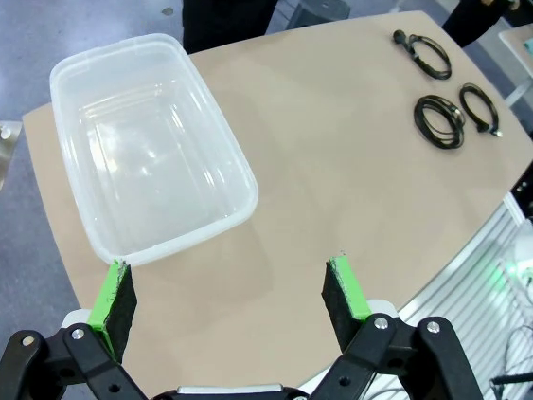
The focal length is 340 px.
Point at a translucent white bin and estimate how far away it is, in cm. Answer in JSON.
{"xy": [161, 177], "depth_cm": 51.7}
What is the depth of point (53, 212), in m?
0.477
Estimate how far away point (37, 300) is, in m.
1.176
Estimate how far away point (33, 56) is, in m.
1.712
